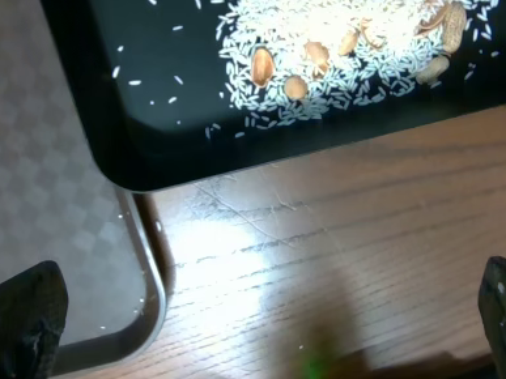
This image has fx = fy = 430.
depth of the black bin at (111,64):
242 millimetres
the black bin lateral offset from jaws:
88 millimetres to the left
